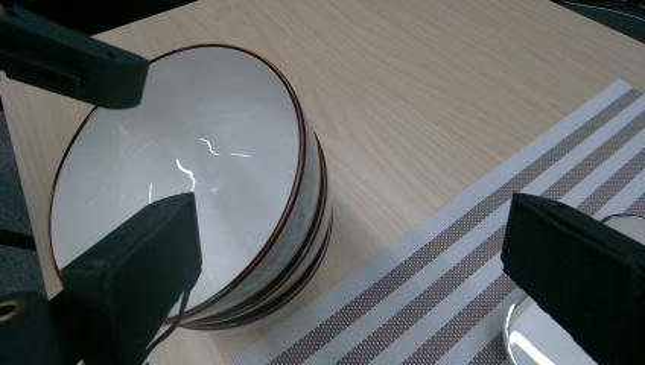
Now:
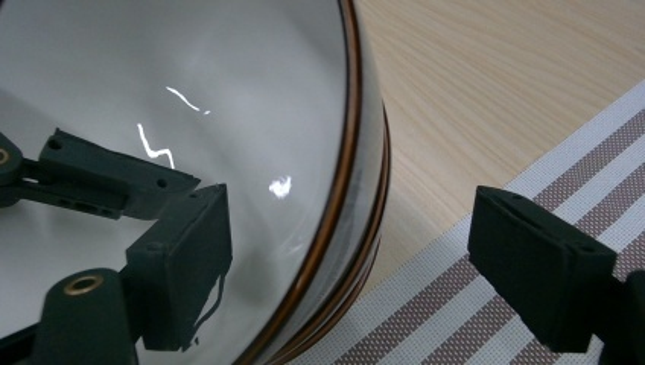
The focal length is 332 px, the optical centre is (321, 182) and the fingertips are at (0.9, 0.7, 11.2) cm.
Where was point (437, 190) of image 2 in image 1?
[387, 212]
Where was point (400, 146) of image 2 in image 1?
[362, 178]
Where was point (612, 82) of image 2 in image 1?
[527, 129]
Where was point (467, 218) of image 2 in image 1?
[409, 233]
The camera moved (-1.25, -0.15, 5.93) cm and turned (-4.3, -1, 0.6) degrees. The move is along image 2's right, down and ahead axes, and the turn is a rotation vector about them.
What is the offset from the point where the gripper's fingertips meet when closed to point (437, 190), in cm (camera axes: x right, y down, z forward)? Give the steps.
In image 1: (387, 212)
Lens distortion: small
Corrected for the turn = (387, 212) rotated by (4.3, 1, -0.6) degrees = (393, 186)
Disparity in x = 393 - 437 = -44 px
Pixels from centre = 393 - 321 = 72 px
Depth = (focal length * move right - pixels from centre * move ahead) / disparity = (332 * (-1.25) - 72 * 5.93) / (-44) = (-415 - 426.96) / (-44) = -841.96 / (-44) = 19.1 cm
Right of the camera = (x - centre x) * depth / focal length = (437 - 321) * 19.1 / 332 = 6.7 cm
Down from the camera = (y - centre y) * depth / focal length = (190 - 182) * 19.1 / 332 = 0.5 cm
Offset = (right, down, depth) - fingertips = (6.7, 0.5, 19.1) - (0.9, 0.7, 11.2) = (5.8, -0.2, 7.9) cm
Between the fingers? no
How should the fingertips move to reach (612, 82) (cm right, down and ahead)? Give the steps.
In image 1: (527, 129)
Lens distortion: small
Corrected for the turn = (527, 129) rotated by (4.3, 1, -0.6) degrees = (538, 100)
Disparity in x = 538 - 612 = -74 px
Pixels from centre = 538 - 321 = 217 px
Depth = (focal length * move right - pixels from centre * move ahead) / disparity = (332 * (-1.25) - 217 * 5.93) / (-74) = (-415 - 1286.81) / (-74) = -1701.81 / (-74) = 23.0 cm
Right of the camera ~ 20.3 cm
Down from the camera ~ -7.0 cm
Offset = (right, down, depth) - fingertips = (20.3, -7.0, 23.0) - (0.9, 0.7, 11.2) = (19.4, -7.7, 11.8) cm
Between the fingers? no
